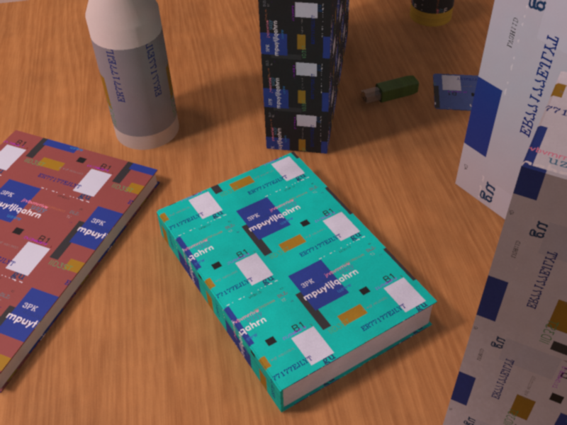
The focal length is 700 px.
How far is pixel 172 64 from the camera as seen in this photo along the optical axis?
69.5 cm

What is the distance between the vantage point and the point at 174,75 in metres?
0.682

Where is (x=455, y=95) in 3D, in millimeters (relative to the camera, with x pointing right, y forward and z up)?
(160, 648, 109)

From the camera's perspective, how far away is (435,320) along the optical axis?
0.478m

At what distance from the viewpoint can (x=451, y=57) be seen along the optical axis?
69.1 cm

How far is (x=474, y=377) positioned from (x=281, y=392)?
0.469 feet

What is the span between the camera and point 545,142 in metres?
0.226

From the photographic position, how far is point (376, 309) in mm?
453

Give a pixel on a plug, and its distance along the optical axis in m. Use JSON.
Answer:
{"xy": [391, 89], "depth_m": 0.637}

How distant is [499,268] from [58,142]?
44.2 centimetres

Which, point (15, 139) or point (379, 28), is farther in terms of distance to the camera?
point (379, 28)

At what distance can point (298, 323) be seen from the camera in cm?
44.7

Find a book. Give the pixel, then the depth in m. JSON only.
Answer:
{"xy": [294, 277], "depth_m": 0.473}

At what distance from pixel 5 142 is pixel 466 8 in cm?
49.0

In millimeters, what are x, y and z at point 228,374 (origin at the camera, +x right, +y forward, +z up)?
(-36, 454, -105)

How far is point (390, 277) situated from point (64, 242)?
0.785 ft

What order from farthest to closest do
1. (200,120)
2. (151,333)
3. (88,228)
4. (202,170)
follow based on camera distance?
(200,120)
(202,170)
(88,228)
(151,333)

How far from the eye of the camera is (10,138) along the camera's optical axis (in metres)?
0.599

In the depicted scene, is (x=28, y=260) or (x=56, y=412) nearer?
(x=56, y=412)
